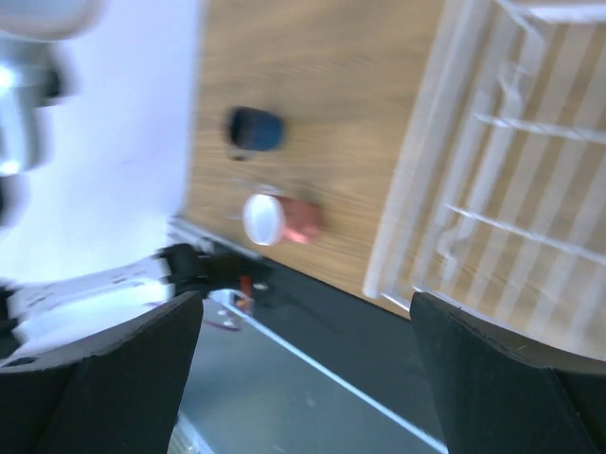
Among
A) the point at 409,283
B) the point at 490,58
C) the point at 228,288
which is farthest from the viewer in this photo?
the point at 228,288

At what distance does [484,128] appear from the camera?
367 millimetres

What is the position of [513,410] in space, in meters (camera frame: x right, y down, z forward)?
(0.044, 0.036, 0.078)

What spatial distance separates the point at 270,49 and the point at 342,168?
0.860 ft

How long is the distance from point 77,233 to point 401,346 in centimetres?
69.3

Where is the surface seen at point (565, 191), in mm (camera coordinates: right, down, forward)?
(227, -44, 318)

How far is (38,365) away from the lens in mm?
64

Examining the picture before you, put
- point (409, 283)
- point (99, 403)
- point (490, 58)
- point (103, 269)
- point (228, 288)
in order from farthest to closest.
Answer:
point (103, 269) > point (228, 288) > point (409, 283) > point (490, 58) > point (99, 403)

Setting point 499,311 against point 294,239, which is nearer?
point 499,311

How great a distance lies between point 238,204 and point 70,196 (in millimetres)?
357

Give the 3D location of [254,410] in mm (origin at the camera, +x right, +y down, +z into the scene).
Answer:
(-95, 311, 679)

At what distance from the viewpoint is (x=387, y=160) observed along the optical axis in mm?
452

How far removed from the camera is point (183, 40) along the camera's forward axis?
809 mm

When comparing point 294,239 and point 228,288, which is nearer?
point 294,239

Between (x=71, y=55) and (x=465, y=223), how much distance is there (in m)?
0.757

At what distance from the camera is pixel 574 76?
0.309 metres

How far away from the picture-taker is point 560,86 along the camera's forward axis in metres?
0.317

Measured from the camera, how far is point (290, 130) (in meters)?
0.577

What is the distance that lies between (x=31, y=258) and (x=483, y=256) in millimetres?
807

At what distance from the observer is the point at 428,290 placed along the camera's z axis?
421 mm

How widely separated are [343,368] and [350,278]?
12.6 centimetres

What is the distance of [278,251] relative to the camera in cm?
61.3

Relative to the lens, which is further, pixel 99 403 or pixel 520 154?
pixel 520 154
